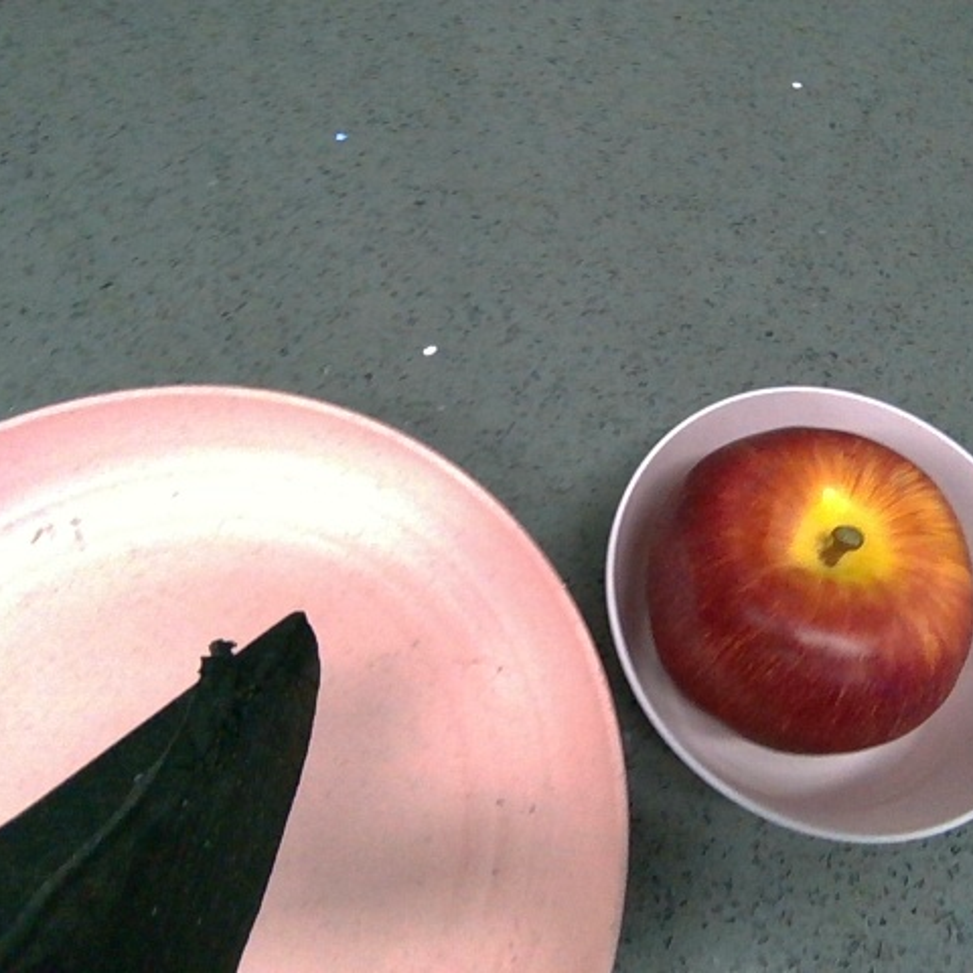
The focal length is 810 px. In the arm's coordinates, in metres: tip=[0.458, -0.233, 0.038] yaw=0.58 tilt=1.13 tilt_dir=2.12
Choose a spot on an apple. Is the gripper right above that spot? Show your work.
Apple: at (811, 596)
Spot straight below the gripper: (572, 843)
Error right in the image ~ 0.045 m
Error up in the image ~ 0.039 m
Image right, in the arm's axes = (cos(yaw), sin(yaw)) = (cos(0.58), sin(0.58)) = (0.836, 0.548)
Image up, in the arm's axes = (-sin(yaw), cos(yaw)) = (-0.548, 0.836)
Move = error right * image right + error up * image up = 0.045 * (0.836, 0.548) + 0.039 * (-0.548, 0.836) = (0.016, 0.057) m
Goal = tip + move = (0.458, -0.233) + (0.016, 0.057) = (0.474, -0.176) m
Length of the move = sqrt(0.016**2 + 0.057**2) = 0.059 m
Lined up (within 0.02 m)? 0.059 >= 0.02, so no
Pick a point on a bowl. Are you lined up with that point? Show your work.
Bowl: at (921, 785)
Spot straight below the gripper: (572, 843)
Error right in the image ~ 0.083 m
Error up in the image ~ 0.012 m
Image right, in the arm's axes = (cos(yaw), sin(yaw)) = (cos(0.58), sin(0.58)) = (0.836, 0.548)
Image up, in the arm's axes = (-sin(yaw), cos(yaw)) = (-0.548, 0.836)
Move = error right * image right + error up * image up = 0.083 * (0.836, 0.548) + 0.012 * (-0.548, 0.836) = (0.063, 0.056) m
Goal = tip + move = (0.458, -0.233) + (0.063, 0.056) = (0.521, -0.177) m
Length of the move = sqrt(0.063**2 + 0.056**2) = 0.084 m
Lined up (within 0.02 m)? 0.084 >= 0.02, so no
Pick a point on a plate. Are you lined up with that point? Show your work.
Plate: at (118, 532)
Spot straight below the gripper: (572, 843)
Error right in the image ~ -0.131 m
Error up in the image ~ 0.076 m
Image right, in the arm's axes = (cos(yaw), sin(yaw)) = (cos(0.58), sin(0.58)) = (0.836, 0.548)
Image up, in the arm's axes = (-sin(yaw), cos(yaw)) = (-0.548, 0.836)
Move = error right * image right + error up * image up = -0.131 * (0.836, 0.548) + 0.076 * (-0.548, 0.836) = (-0.151, -0.008) m
Goal = tip + move = (0.458, -0.233) + (-0.151, -0.008) = (0.307, -0.241) m
Length of the move = sqrt((-0.151)**2 + (-0.008)**2) = 0.151 m
Lined up (within 0.02 m)? 0.151 >= 0.02, so no
